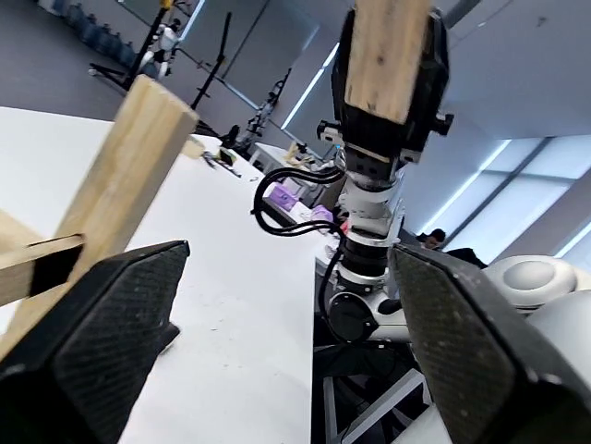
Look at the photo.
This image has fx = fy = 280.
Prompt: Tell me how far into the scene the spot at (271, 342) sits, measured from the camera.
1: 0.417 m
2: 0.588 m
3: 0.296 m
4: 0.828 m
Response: 1

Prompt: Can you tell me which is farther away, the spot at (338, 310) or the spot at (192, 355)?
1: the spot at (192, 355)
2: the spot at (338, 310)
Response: 2

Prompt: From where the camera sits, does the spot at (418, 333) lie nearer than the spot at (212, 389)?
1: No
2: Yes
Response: 2

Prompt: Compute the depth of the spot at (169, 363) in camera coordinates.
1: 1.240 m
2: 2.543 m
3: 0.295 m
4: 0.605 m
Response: 3

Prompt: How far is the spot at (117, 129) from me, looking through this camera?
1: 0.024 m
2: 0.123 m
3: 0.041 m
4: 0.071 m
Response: 2

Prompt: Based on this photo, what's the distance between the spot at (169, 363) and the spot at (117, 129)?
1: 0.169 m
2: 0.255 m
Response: 2

